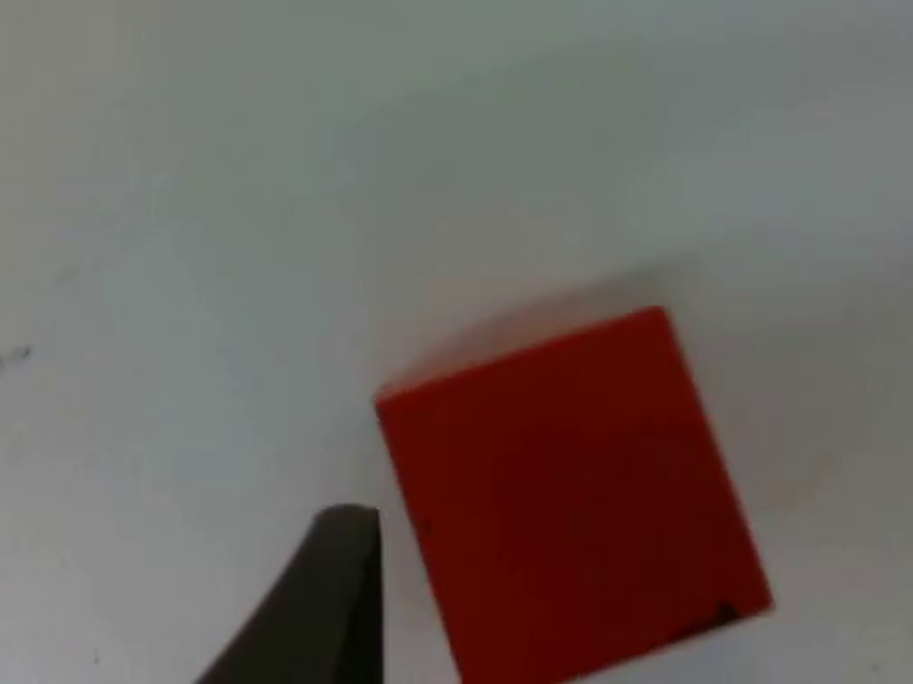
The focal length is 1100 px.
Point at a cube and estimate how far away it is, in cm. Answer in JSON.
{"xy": [571, 493], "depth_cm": 17.3}
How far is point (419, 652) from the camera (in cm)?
21.8
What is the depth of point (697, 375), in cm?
23.1
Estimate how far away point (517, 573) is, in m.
0.171
